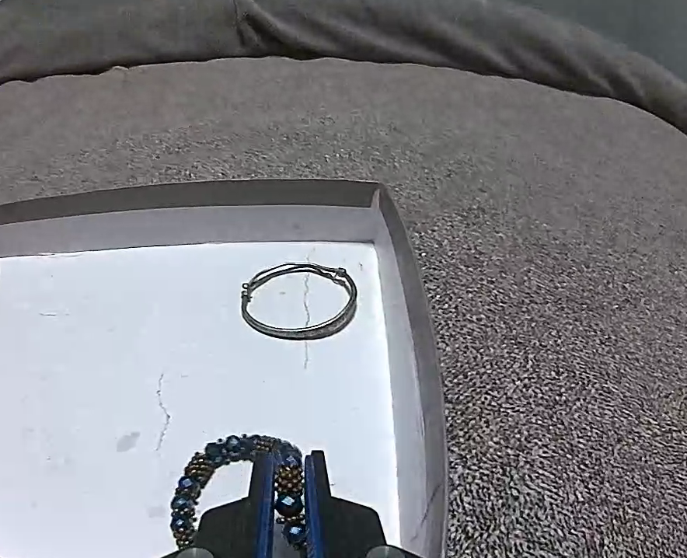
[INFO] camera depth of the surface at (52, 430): 15 cm.
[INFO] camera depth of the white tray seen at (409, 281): 19 cm.
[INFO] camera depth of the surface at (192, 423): 16 cm.
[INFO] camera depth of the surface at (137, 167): 34 cm.
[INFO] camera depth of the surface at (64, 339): 19 cm.
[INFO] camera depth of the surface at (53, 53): 64 cm.
